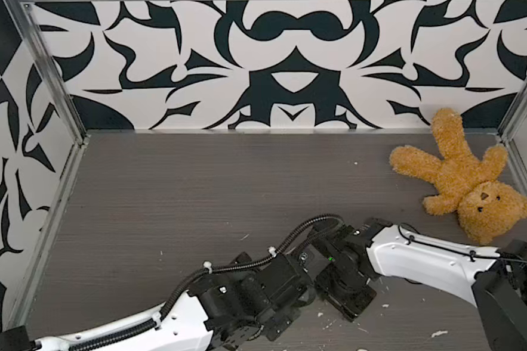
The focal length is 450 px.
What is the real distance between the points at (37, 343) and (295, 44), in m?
0.859
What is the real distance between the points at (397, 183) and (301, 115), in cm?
32.4
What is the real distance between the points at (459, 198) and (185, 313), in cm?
75.2
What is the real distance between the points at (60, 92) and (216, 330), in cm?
87.9
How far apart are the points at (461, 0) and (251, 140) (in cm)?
60.7
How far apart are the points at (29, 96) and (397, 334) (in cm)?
96.4
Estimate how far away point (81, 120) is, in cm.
125.0
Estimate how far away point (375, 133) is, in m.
1.285
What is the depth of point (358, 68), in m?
1.140
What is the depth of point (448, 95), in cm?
120.3
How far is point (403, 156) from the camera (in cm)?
109.6
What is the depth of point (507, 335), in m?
0.498
